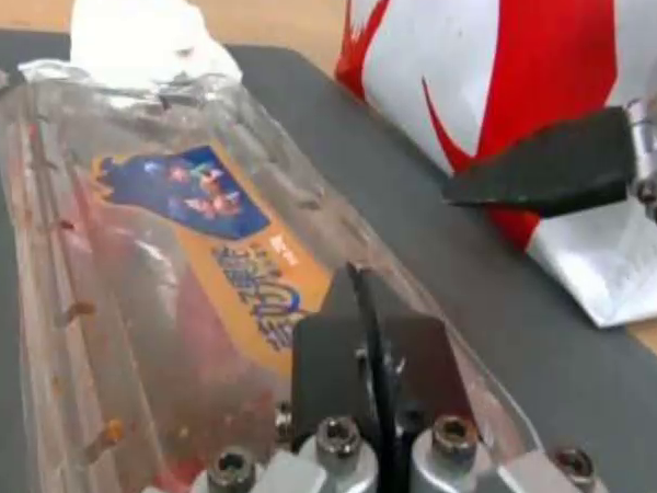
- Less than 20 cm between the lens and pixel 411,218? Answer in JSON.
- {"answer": false}
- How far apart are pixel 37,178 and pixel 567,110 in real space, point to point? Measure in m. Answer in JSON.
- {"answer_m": 0.224}
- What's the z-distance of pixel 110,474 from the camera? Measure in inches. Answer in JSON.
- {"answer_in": 5.3}
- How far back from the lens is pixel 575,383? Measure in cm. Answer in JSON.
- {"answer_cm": 21.4}
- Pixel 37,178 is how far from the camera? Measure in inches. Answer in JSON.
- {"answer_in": 8.5}
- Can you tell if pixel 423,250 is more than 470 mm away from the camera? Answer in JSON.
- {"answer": false}
